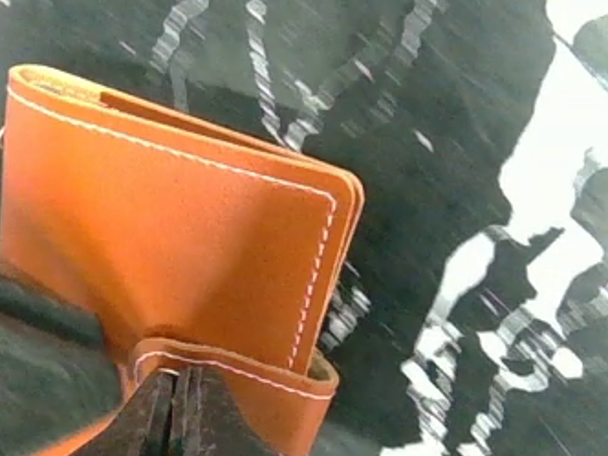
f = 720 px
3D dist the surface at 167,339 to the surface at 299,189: 42 mm
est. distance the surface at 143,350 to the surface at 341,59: 68 mm
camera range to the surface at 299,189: 129 mm
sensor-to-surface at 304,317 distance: 137 mm
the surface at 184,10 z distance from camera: 129 mm
